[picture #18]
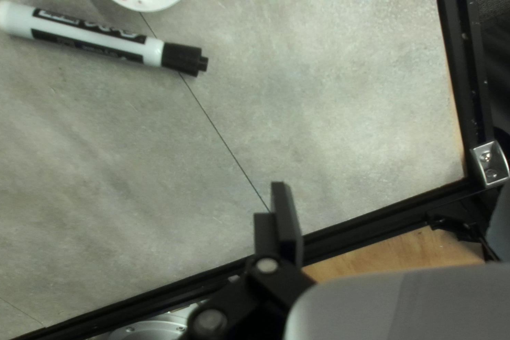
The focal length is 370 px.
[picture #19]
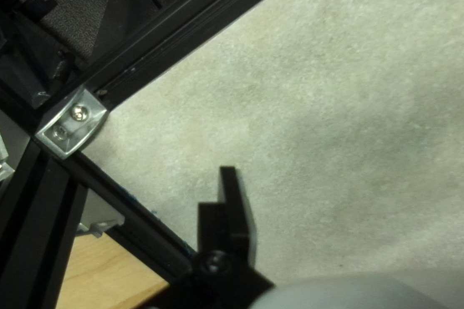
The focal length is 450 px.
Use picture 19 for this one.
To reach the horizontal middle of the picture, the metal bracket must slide right.
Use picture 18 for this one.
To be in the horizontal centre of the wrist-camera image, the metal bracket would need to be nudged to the left.
